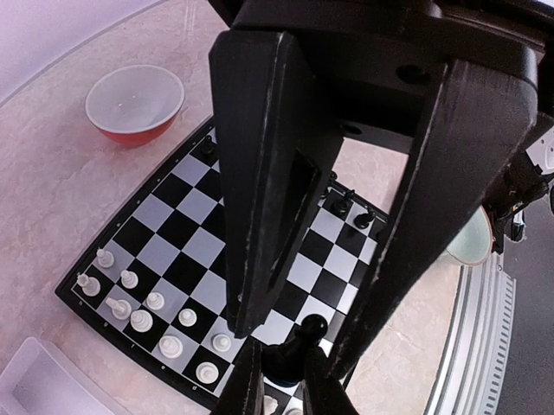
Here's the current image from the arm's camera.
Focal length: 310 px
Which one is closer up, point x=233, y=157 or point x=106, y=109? point x=233, y=157
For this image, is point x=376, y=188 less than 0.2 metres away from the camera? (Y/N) N.
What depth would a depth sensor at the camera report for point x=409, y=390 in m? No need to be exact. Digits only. 0.28
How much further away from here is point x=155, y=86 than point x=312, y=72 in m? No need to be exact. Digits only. 0.28
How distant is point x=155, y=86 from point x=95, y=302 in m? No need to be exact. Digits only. 0.26
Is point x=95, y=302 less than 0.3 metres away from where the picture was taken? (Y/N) Y.
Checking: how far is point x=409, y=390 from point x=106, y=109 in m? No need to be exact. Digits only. 0.48
